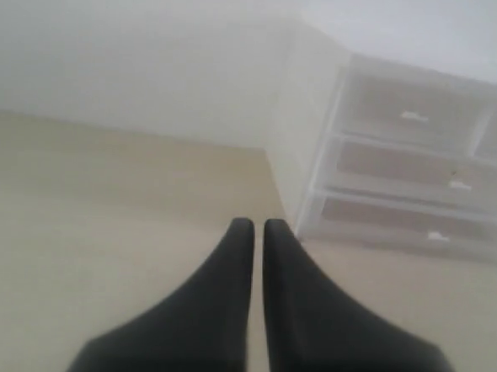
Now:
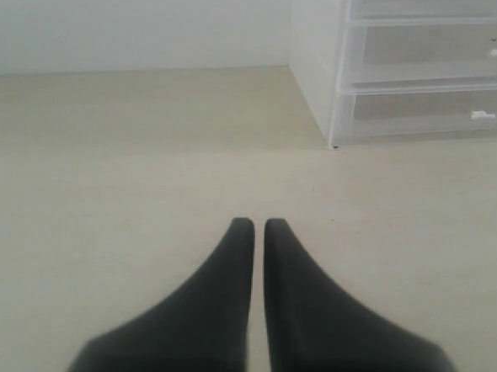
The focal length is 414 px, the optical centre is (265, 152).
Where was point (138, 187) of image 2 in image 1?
[99, 249]
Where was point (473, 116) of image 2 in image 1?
[430, 236]
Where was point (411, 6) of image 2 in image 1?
[385, 130]
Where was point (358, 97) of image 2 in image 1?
[328, 198]
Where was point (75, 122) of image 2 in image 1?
[49, 169]
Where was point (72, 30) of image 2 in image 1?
[69, 81]
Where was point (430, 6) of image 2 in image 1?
[401, 133]
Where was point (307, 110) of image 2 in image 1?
[277, 199]
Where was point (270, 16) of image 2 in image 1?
[259, 105]
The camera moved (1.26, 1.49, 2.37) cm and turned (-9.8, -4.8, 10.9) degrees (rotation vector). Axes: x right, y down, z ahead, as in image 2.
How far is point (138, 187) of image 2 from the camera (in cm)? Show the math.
In image 1: (99, 249)
Lens distortion: small
Corrected for the turn = (99, 249) rotated by (9.8, 4.8, -10.9) degrees = (156, 200)
Shift in x = 156 - 138 = 18 px
Pixels from centre = 156 - 265 = -109 px
Depth = (focal length · move right - pixels from centre · move ahead) / shift = (414 · 1.26 - (-109) · 2.37) / 18 = (521.64 - (-258.33)) / 18 = 779.97 / 18 = 43.3 cm
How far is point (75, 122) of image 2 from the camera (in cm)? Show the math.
In image 1: (49, 169)
Lens distortion: small
Corrected for the turn = (49, 169) rotated by (9.8, 4.8, -10.9) degrees = (92, 135)
Shift in x = 92 - 75 = 17 px
Pixels from centre = 92 - 265 = -173 px
Depth = (focal length · move right - pixels from centre · move ahead) / shift = (414 · 1.26 - (-173) · 2.37) / 17 = (521.64 - (-410.01)) / 17 = 931.65 / 17 = 54.8 cm
